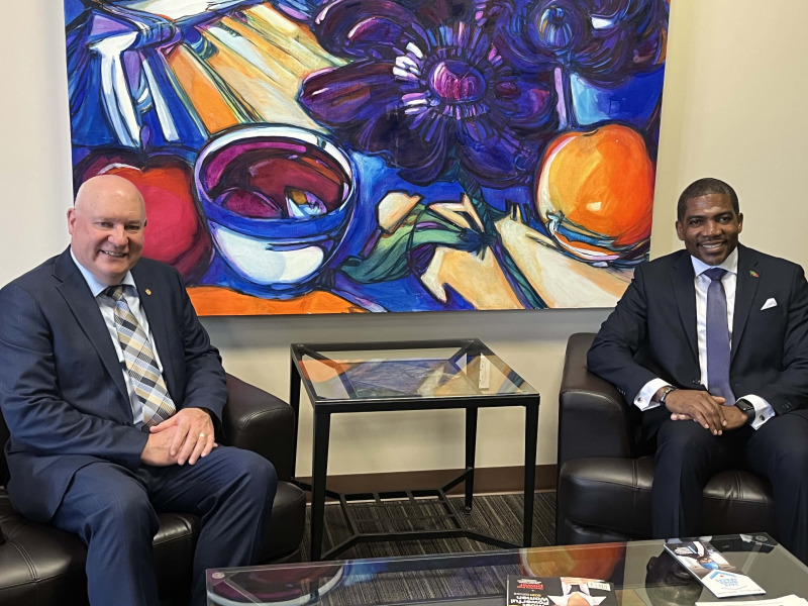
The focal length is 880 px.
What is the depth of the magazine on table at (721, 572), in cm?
229.3
